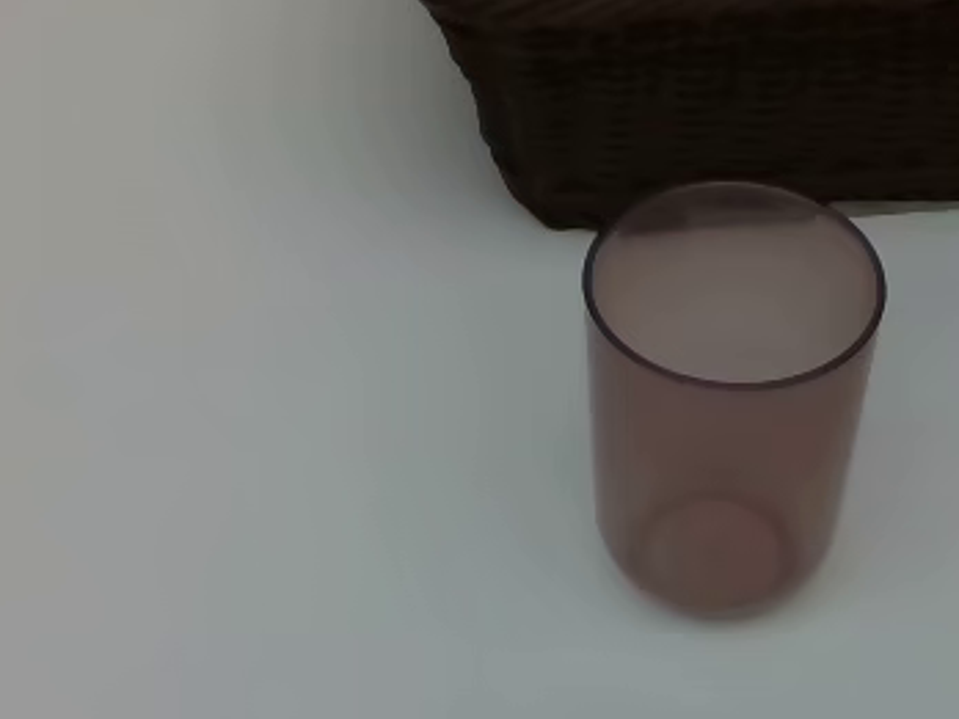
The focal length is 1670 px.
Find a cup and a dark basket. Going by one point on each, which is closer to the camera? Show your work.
Cup: at (734, 298), depth ≈ 39.9 cm
Dark basket: at (833, 64), depth ≈ 47.4 cm
Depths: 39.9 < 47.4
Closer to the camera: cup
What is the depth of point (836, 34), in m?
0.463
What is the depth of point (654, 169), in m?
0.505
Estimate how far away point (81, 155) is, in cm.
53.3
